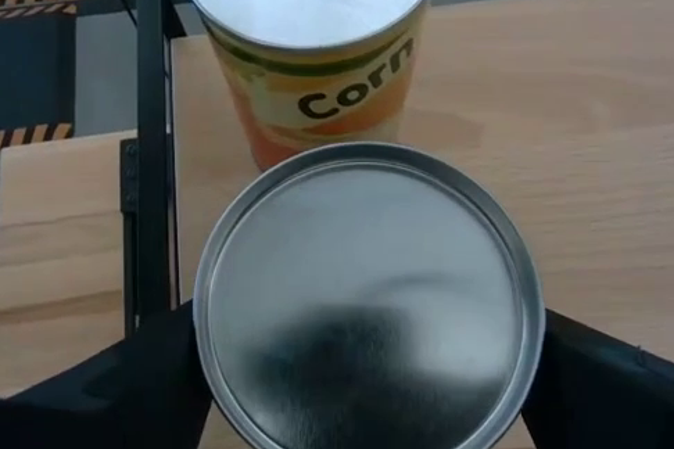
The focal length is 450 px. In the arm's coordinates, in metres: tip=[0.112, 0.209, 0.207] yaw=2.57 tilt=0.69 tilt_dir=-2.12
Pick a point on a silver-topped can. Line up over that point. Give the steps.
Silver-topped can: pixel (366, 309)
Where the gripper would land: (366, 319)
Offset right in the image ≈ -0.001 m
Offset up in the image ≈ -0.003 m
Image right, in the arm's axes = (cos(yaw), sin(yaw)) = (cos(2.57), sin(2.57)) = (-0.841, 0.541)
Image up, in the arm's axes = (-sin(yaw), cos(yaw)) = (-0.541, -0.841)
Move = offset right × image right + offset up × image up = -0.001 × (-0.841, 0.541) + (-0.003) × (-0.541, -0.841) = (0.002, 0.002) m
Goal = tip + move = (0.112, 0.209) + (0.002, 0.002) = (0.114, 0.211) m
Length of the move = √(0.002² + 0.002²) = 0.003 m
Lined up to begin with (within 0.02 m)? 0.003 < 0.02, so yes
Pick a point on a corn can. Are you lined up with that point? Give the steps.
Corn can: pixel (309, 57)
Where the gripper would land: (366, 319)
Offset right in the image ≈ -0.013 m
Offset up in the image ≈ 0.055 m
Image right, in the arm's axes = (cos(yaw), sin(yaw)) = (cos(2.57), sin(2.57)) = (-0.841, 0.541)
Image up, in the arm's axes = (-sin(yaw), cos(yaw)) = (-0.541, -0.841)
Move = offset right × image right + offset up × image up = -0.013 × (-0.841, 0.541) + 0.055 × (-0.541, -0.841) = (-0.019, -0.053) m
Goal = tip + move = (0.112, 0.209) + (-0.019, -0.053) = (0.093, 0.156) m
Length of the move = √((-0.019)² + (-0.053)²) = 0.056 m
Lined up (within 0.02 m)? 0.056 ≥ 0.02, so no
